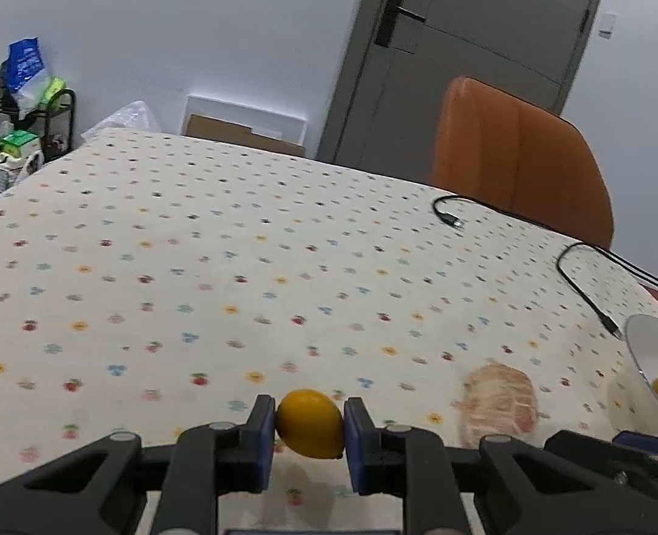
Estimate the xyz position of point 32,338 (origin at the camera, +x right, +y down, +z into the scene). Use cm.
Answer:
(-13.8, 3.1, 17.8)

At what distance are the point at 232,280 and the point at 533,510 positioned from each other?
0.227m

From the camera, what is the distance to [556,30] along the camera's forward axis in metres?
1.469

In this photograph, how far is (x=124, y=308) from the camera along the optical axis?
216mm

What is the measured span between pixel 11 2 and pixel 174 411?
203.5 cm

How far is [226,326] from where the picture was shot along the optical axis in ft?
0.751

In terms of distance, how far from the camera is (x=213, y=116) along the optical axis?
160.7 centimetres

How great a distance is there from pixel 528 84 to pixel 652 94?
0.567m

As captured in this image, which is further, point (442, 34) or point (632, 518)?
point (442, 34)

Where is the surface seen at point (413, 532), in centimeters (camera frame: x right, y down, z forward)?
(1.3, 4.0, 5.9)

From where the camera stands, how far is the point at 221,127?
1.603 meters

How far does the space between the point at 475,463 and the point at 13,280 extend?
0.782ft

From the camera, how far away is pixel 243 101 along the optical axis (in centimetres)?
161.5

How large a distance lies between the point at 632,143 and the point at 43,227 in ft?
5.068

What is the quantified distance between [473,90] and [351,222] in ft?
1.268

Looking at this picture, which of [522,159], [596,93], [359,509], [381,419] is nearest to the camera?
[359,509]

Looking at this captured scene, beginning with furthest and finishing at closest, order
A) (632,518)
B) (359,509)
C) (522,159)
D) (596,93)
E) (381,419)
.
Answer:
(596,93)
(522,159)
(381,419)
(359,509)
(632,518)

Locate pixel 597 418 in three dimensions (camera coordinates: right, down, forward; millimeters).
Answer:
(173, 92, 242)

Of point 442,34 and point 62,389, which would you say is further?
point 442,34

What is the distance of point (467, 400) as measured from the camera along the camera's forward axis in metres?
0.228

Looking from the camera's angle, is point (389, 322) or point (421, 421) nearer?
point (421, 421)

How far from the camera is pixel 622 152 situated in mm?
1244

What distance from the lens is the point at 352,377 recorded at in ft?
0.730
